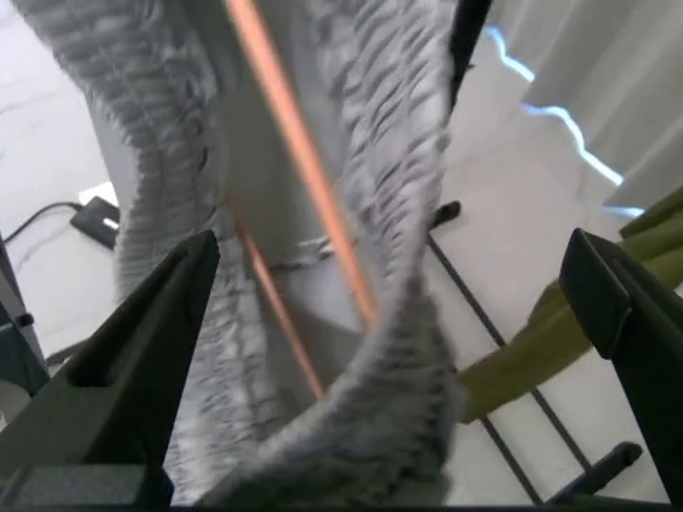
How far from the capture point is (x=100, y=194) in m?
1.239

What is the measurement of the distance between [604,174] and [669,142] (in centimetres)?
26.9

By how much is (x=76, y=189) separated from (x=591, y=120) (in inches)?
57.29

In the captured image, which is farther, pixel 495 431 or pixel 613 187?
pixel 613 187

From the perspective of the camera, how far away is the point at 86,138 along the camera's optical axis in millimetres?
1308

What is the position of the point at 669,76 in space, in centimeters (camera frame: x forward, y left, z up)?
(104.9, -78.0, 42.8)

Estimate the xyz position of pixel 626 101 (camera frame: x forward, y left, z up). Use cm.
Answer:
(117.6, -75.6, 40.9)

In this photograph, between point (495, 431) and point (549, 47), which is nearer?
point (495, 431)

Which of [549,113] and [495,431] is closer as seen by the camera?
[495,431]

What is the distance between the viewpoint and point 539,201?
1.291 meters

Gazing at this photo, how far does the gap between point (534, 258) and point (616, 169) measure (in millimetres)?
387

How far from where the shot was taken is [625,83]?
116.3 cm

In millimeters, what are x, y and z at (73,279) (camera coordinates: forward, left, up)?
(1139, 655, -57)

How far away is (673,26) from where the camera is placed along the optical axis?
1.000 m

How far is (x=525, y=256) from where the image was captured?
1.215 metres

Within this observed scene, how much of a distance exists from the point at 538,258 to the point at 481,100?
0.549 metres

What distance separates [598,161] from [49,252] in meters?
1.530

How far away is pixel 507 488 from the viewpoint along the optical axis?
99.1 centimetres

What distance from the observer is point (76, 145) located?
1.293 m

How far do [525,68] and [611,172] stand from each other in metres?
0.434

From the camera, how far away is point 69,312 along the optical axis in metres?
1.106
